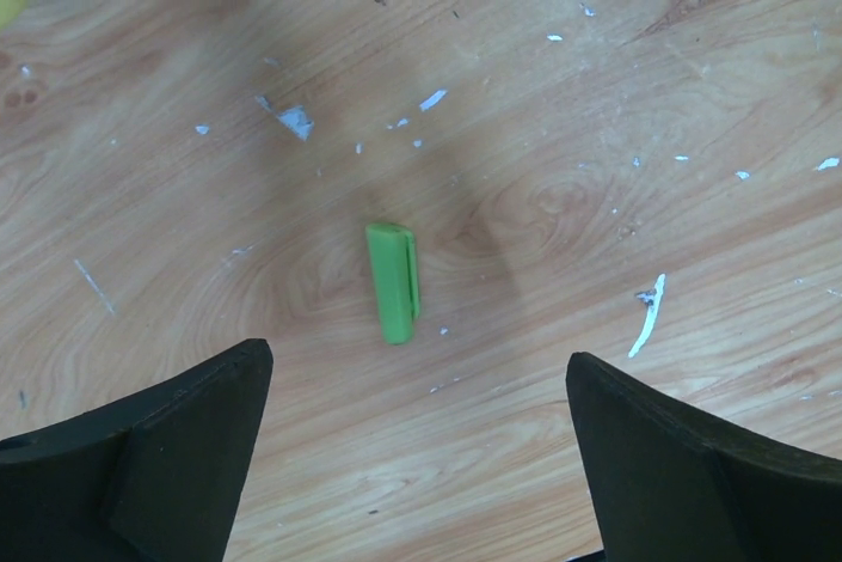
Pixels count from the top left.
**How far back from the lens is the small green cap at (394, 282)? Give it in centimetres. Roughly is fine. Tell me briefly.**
The depth of the small green cap at (394, 282) is 17 centimetres.

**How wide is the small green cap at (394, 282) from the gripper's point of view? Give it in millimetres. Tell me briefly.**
For the small green cap at (394, 282), the width is 15 millimetres.

